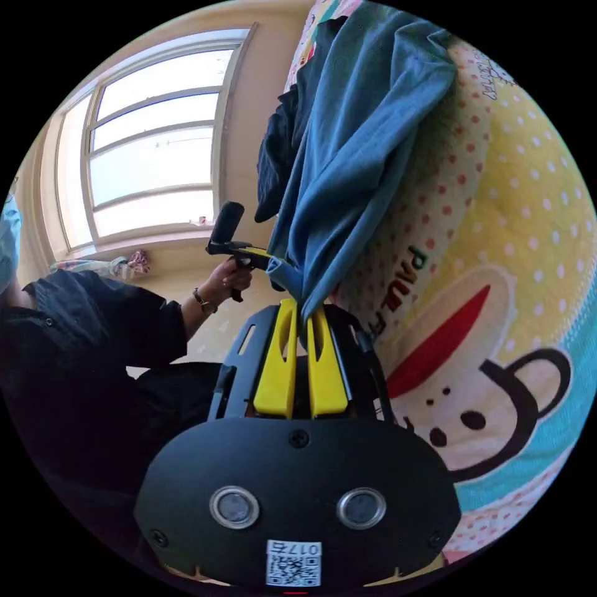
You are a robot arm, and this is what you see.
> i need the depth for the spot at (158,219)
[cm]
approx. 132.4 centimeters
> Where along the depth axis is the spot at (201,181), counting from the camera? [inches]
approx. 49.4 inches
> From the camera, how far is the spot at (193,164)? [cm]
approx. 110.3 centimeters
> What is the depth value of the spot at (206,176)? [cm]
approx. 122.9 centimeters
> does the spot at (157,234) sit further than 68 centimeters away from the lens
yes
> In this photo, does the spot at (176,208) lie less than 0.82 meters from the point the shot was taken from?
no
